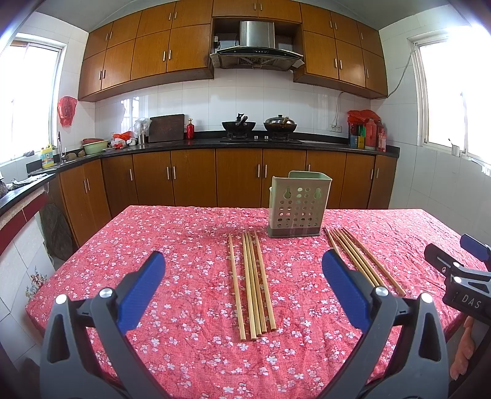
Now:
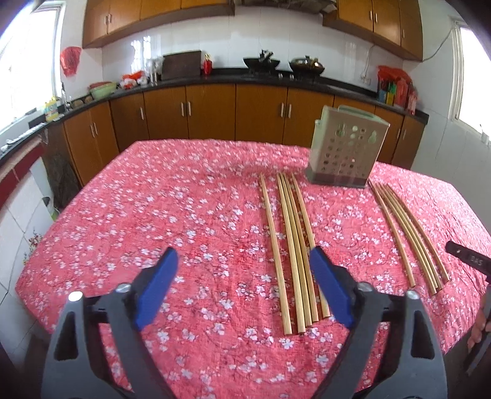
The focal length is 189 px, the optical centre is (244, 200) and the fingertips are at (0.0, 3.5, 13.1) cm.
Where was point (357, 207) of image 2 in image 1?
[309, 251]
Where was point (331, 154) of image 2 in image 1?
[283, 213]
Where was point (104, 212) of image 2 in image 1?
[108, 260]
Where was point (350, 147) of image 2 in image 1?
[298, 204]
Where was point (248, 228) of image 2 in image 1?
[217, 273]
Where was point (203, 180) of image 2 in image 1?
[184, 240]
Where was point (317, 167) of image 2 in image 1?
[273, 224]
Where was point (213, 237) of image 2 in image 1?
[191, 279]
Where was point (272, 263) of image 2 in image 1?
[233, 295]
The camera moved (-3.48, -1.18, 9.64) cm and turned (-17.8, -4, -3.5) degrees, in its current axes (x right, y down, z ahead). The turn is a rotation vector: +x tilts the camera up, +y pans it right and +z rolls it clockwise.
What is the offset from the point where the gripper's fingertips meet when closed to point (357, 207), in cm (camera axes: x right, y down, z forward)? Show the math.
Match in image 1: (309, 251)
Lens distortion: too large to triangulate
Depth ≈ 28.4 cm
Right of the camera ≈ 19.5 cm
Down from the camera ≈ 1.1 cm
Offset = (right, down, depth) - fingertips = (19.5, 1.1, 28.4) - (0.0, 3.5, 13.1) = (19.5, -2.4, 15.3) cm
Is that point where the fingertips would close? no
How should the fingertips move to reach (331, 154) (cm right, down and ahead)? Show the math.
Match in image 1: (283, 213)
Lens distortion: too large to triangulate
Depth ≈ 29.4 cm
Right of the camera ≈ 14.9 cm
Down from the camera ≈ -7.9 cm
Offset = (right, down, depth) - fingertips = (14.9, -7.9, 29.4) - (0.0, 3.5, 13.1) = (14.9, -11.4, 16.3) cm
Is that point where the fingertips would close? no
